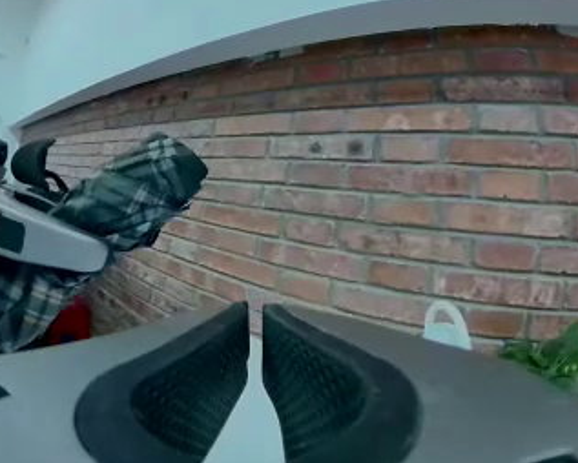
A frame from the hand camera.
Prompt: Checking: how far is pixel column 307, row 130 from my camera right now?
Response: 605 millimetres.

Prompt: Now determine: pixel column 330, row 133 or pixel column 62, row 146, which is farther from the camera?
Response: Pixel column 62, row 146.

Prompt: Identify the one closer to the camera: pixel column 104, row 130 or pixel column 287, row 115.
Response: Pixel column 287, row 115.

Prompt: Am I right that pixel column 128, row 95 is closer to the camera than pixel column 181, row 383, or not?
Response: No.

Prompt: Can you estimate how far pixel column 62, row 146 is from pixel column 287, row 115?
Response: 1631 millimetres.

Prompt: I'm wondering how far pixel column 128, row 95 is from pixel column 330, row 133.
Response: 962 millimetres.

